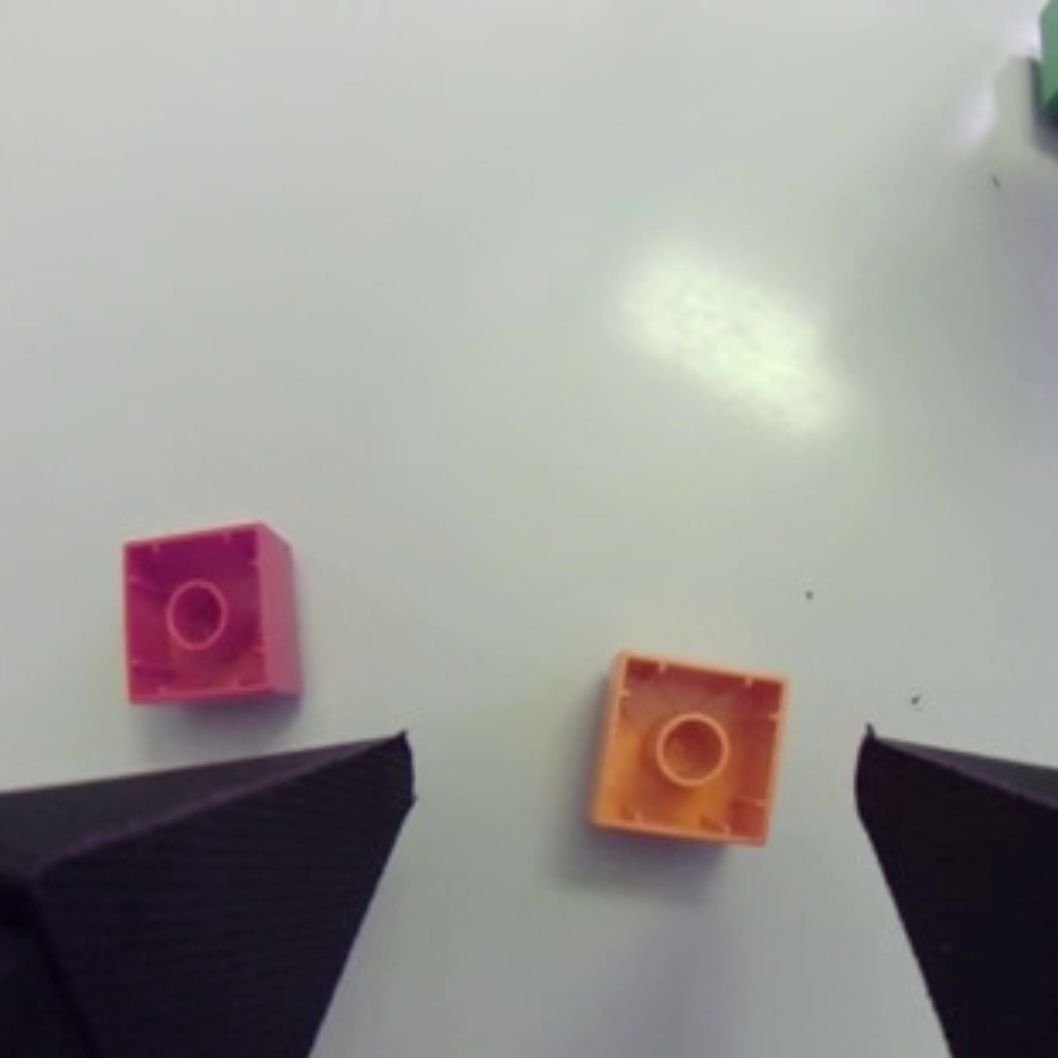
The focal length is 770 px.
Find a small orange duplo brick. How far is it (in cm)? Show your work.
Pixel: (688, 712)
Edge pixels: (604, 738), (772, 762)
Size in the image = √((772 - 604)² + (762 - 738)²) = 170 px
Real size ≈ 3.1 cm
Distance from the camera = focal length · real size / size in the image = 770 · 3.1 / 170 = 14.0 cm
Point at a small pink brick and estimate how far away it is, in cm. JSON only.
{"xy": [212, 641], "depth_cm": 12.8}
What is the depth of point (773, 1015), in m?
0.144
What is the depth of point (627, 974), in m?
0.144
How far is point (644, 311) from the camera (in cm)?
17.6
